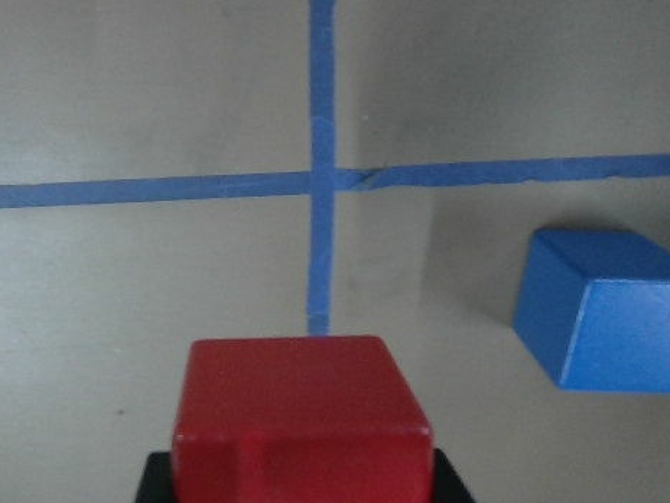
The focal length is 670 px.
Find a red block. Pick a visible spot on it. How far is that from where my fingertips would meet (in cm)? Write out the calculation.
Where the fingertips would meet: at (294, 491), depth: about 16.0 cm
Red block: at (303, 445), depth: about 12.2 cm
Ahead = object depth - fingertip depth = 12.2 - 16.0 = -3.8 cm
Right of the fingertips: about -0.1 cm
Down from the fingertips: about -2.2 cm
Distance = sqrt(ahead^2 + right^2 + down^2) = sqrt((-3.8)^2 + (-0.1)^2 + (-2.2)^2) = 4.4 cm
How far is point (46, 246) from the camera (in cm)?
28.1
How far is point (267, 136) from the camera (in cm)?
26.6
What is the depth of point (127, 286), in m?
0.290
